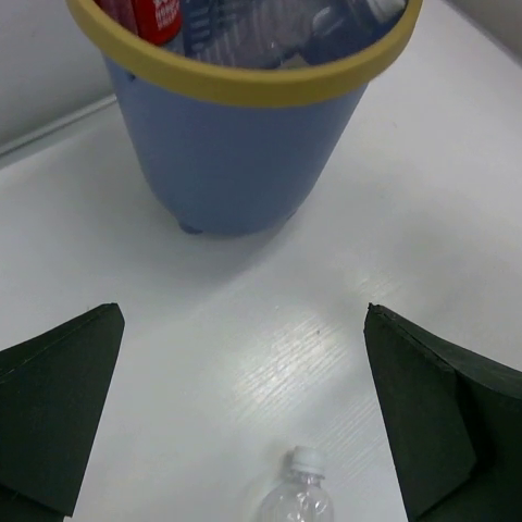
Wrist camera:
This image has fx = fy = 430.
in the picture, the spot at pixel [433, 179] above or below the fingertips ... above
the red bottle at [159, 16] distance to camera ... 30.9 cm
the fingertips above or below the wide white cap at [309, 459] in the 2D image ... above
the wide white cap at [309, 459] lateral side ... right
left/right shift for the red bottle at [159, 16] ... 6.4 cm left
